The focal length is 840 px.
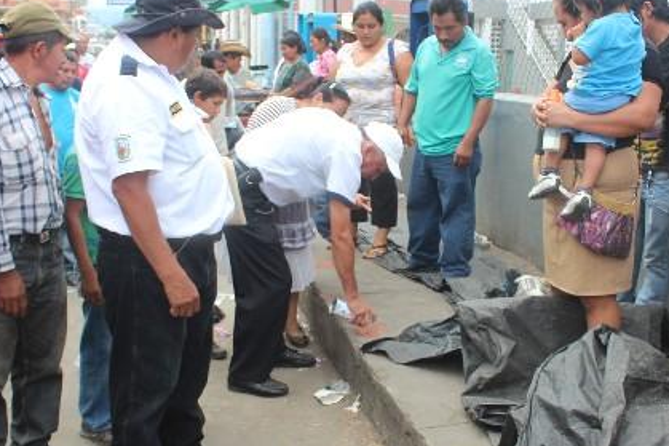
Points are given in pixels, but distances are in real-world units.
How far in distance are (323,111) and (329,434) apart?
1601mm

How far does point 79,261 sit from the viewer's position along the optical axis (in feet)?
11.4

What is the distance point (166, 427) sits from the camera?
3.35 meters

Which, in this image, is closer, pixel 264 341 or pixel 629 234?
pixel 629 234

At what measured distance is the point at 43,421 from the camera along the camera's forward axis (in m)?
3.44

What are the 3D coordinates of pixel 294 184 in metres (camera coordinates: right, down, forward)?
(-0.20, -0.19, 4.22)

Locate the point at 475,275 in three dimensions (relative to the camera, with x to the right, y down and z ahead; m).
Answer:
(0.93, 0.35, 5.51)

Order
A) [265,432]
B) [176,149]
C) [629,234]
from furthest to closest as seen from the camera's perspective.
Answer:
[265,432]
[629,234]
[176,149]

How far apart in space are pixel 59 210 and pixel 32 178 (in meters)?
0.21

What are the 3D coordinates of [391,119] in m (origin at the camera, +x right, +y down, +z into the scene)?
(0.45, -0.82, 6.63)

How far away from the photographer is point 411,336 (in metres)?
4.34

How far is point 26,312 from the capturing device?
3.18 m

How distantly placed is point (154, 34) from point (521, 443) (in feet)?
6.03

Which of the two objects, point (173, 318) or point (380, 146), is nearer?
point (173, 318)

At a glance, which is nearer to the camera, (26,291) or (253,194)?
(26,291)

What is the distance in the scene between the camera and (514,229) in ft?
20.9

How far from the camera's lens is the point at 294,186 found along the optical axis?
4.23 metres

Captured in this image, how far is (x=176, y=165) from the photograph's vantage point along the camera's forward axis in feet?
9.24

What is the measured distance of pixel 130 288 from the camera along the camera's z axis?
282 cm

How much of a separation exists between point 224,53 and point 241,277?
22.8 ft

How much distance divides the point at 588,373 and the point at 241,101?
9244mm

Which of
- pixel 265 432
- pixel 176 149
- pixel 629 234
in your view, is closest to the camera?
pixel 176 149

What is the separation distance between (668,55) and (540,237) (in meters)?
2.17
